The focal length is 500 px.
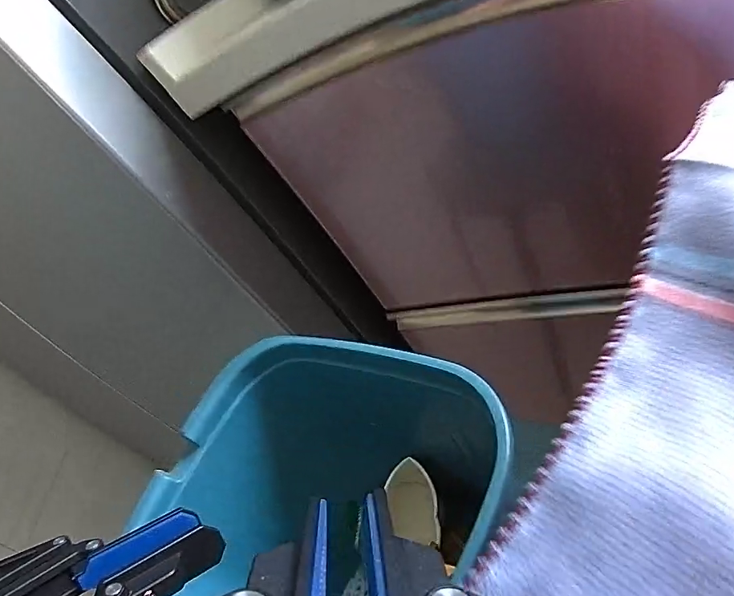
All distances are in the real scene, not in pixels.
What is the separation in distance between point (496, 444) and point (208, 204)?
1.268 feet

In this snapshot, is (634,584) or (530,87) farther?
(530,87)

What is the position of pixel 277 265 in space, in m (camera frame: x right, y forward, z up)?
(-0.099, 0.544, 0.038)

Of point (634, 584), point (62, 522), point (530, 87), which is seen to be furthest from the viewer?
point (62, 522)

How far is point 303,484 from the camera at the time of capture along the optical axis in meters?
0.33

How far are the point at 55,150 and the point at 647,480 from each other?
49.8 cm

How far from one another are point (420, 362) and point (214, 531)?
0.12 m

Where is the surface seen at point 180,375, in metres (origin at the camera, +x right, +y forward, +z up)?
(-0.292, 0.728, -0.115)

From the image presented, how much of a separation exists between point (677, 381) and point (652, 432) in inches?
0.57

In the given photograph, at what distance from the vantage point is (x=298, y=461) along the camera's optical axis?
320mm

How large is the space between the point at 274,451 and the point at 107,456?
121.0 centimetres

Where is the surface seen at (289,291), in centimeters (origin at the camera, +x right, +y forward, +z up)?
(-8.7, 55.4, 0.8)

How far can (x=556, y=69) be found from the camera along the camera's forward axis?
324 mm

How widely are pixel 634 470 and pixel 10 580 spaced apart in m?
0.22

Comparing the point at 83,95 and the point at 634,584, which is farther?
the point at 83,95

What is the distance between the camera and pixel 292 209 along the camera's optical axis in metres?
0.57

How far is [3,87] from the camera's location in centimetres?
33.0

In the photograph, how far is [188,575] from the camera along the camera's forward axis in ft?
0.52

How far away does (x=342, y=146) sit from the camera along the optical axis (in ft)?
1.45

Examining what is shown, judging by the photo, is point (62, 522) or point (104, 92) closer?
point (104, 92)

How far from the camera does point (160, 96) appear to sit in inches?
16.83

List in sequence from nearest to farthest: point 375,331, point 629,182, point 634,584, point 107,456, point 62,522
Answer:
point 634,584
point 629,182
point 375,331
point 62,522
point 107,456

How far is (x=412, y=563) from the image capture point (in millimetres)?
84
